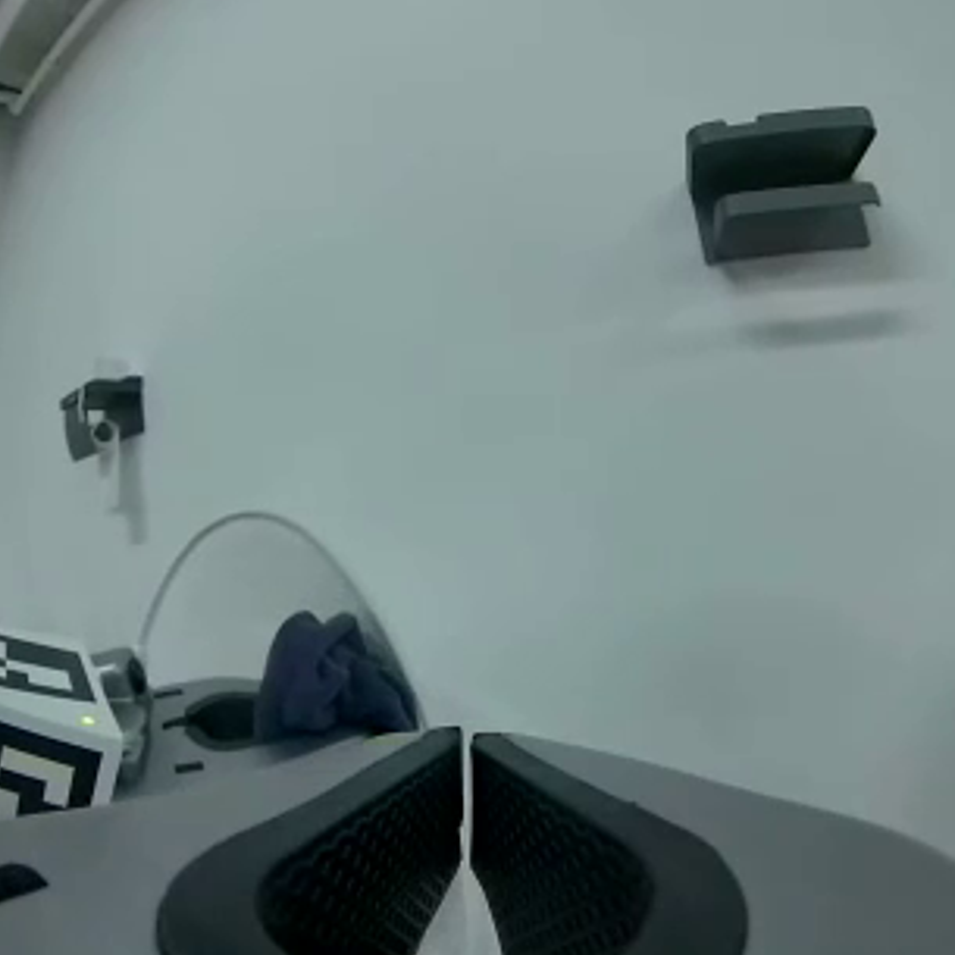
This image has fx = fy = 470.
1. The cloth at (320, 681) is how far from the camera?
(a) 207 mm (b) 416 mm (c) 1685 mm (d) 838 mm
a
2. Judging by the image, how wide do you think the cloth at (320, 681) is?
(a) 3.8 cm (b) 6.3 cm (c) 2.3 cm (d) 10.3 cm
b
